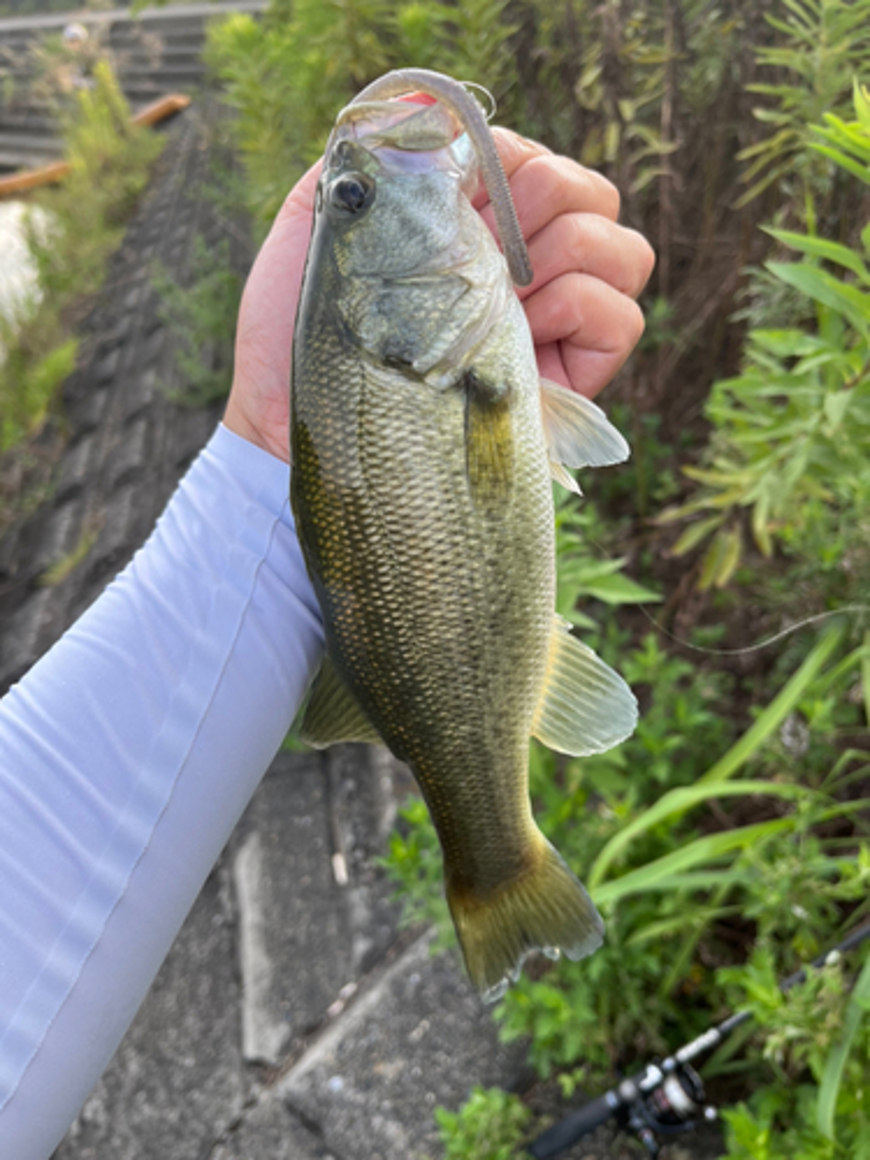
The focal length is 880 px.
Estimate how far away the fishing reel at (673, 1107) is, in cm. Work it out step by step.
Endpoints: (626, 1129), (700, 1079)
Actual span ≈ 4.1 cm
Apparent span = √((700 - 626)² + (1129 - 1079)²) = 89 px
Distance = focal length × actual span / apparent span = 880 × 4.1 / 89 = 40.5 cm
